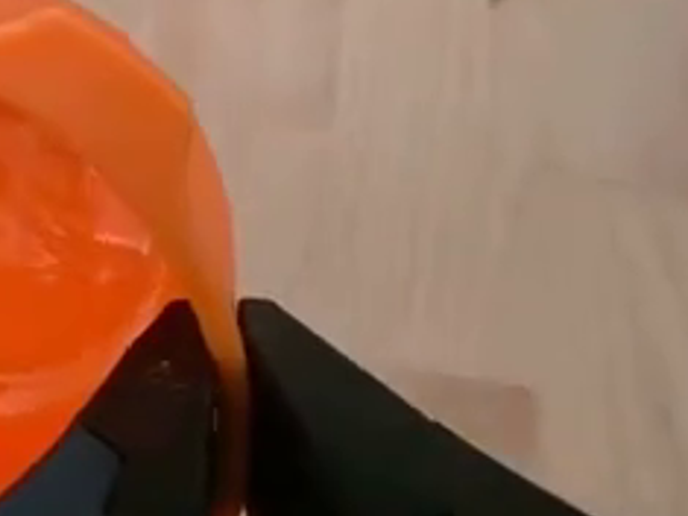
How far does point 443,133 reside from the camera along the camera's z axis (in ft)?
0.701

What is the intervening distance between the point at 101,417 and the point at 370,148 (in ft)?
0.472

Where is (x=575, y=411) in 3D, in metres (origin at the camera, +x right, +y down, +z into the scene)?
(0.042, 0.029, 0.197)

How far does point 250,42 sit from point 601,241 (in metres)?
0.086

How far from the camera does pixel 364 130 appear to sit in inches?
8.36

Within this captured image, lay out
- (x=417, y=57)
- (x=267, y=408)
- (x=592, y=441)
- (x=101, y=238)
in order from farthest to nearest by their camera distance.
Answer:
(x=417, y=57) → (x=592, y=441) → (x=101, y=238) → (x=267, y=408)

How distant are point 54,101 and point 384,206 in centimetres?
12.6

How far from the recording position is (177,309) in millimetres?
100

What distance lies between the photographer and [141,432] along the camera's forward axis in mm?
72

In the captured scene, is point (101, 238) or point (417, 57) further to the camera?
point (417, 57)

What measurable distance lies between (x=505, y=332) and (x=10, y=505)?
150 mm

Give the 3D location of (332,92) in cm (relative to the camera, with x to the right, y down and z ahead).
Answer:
(-0.3, -3.7, 21.5)

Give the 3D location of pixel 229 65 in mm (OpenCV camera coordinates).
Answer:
(-26, -44, 214)

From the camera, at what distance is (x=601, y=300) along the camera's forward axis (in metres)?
0.204

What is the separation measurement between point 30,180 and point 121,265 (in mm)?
17

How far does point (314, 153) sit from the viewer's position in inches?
8.24

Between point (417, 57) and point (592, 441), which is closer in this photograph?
point (592, 441)

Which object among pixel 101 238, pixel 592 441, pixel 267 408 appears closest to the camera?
pixel 267 408

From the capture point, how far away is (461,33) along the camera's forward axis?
0.222m

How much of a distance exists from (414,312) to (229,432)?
108 millimetres

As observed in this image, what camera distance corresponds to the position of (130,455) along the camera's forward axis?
68 mm

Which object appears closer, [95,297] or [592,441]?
[95,297]

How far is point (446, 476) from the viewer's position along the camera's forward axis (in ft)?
0.230
